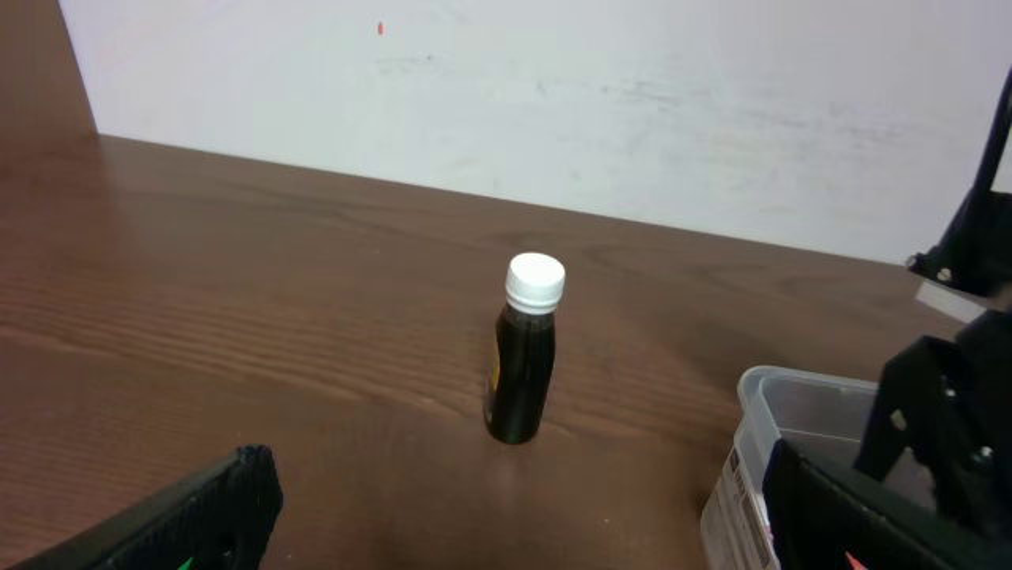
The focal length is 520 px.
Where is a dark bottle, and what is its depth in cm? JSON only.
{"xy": [535, 277], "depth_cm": 26.0}
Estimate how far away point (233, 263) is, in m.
0.434
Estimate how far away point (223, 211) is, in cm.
51.1
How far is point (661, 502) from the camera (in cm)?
28.8
